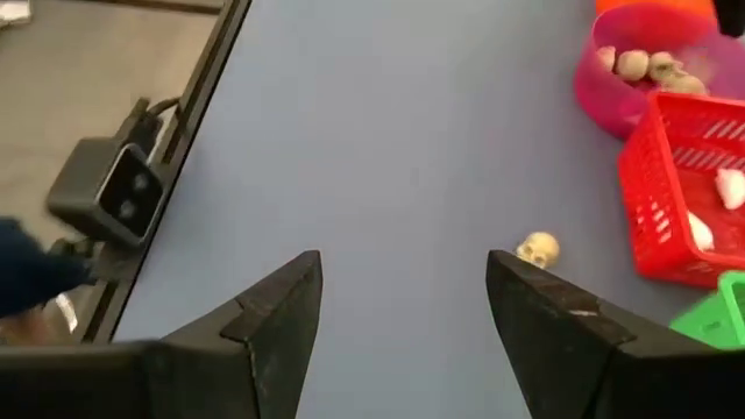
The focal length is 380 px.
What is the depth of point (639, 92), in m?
0.248
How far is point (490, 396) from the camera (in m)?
0.194
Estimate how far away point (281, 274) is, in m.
0.086
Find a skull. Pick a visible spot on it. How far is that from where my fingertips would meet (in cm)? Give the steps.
Where the fingertips would meet: at (409, 275), depth ~ 10.9 cm
Skull: at (538, 247), depth ~ 21.8 cm
Forward = object depth - fingertip depth = 21.8 - 10.9 = 10.9 cm
Right of the fingertips ~ 8.6 cm
Down from the fingertips ~ 0.2 cm
Straight-line distance = sqrt(forward**2 + right**2 + down**2) = sqrt(10.9**2 + 8.6**2 + 0.2**2) = 13.9 cm
